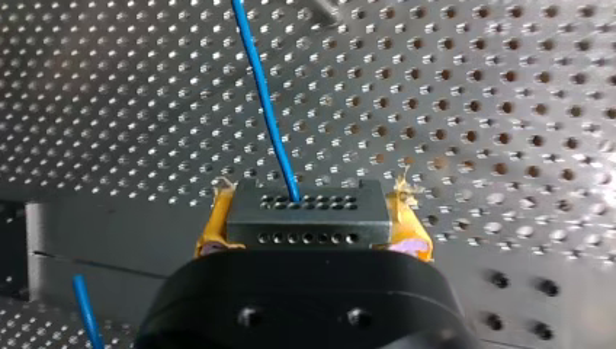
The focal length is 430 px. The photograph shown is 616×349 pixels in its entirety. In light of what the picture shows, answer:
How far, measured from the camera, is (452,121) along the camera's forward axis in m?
0.30

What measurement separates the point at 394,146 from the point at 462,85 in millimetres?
60

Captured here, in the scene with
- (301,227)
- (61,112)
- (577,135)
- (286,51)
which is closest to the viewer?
(301,227)

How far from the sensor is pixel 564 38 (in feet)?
0.88

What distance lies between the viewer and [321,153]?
12.86 inches

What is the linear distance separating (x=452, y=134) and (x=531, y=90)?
0.05 meters

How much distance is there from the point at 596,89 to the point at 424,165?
11.1 centimetres

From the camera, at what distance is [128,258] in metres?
0.39

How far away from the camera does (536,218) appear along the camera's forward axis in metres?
0.28

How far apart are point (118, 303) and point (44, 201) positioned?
120 millimetres

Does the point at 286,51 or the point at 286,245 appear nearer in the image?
the point at 286,245

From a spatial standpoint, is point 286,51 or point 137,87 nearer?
point 286,51

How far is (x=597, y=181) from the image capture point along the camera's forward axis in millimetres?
272

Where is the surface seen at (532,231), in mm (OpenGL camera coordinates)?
(148, -34, -287)

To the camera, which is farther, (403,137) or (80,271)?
(80,271)

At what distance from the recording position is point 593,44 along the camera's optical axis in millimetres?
265

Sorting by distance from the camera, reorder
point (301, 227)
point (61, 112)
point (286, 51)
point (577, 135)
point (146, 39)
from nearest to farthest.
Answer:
point (301, 227), point (577, 135), point (286, 51), point (146, 39), point (61, 112)

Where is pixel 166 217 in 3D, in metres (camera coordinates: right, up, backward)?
(-0.120, -0.032, -0.373)

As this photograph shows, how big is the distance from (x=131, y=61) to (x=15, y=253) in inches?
8.97

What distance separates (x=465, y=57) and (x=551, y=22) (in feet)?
0.17

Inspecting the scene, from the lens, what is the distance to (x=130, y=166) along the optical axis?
37.8cm

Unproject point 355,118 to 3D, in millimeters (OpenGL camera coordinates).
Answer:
(35, 44, -314)

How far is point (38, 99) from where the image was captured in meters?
0.40
